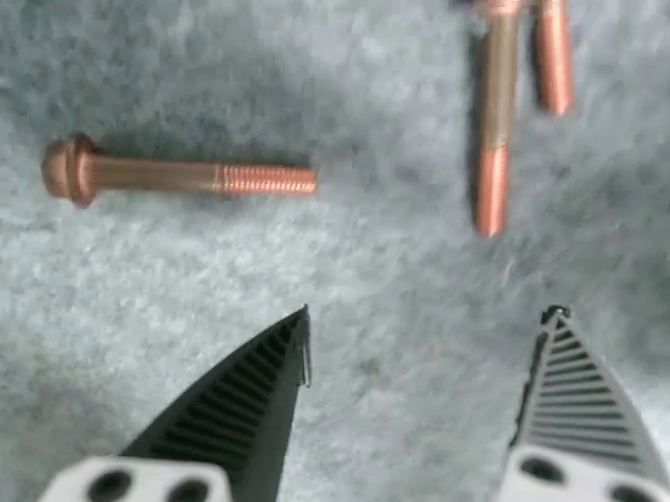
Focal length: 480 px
Distance of the coppery flanged bolt near (x=176, y=176) from the lens, in millimeters? Return JSON.
Answer:
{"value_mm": 136}
does point (x=453, y=294) sit further than 200 mm away from the lens
Return JSON.
Answer:
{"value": false}
From the coppery flanged bolt near (x=176, y=176), how far is point (x=10, y=310), in millimeters? Return JSON.
Answer:
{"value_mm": 71}
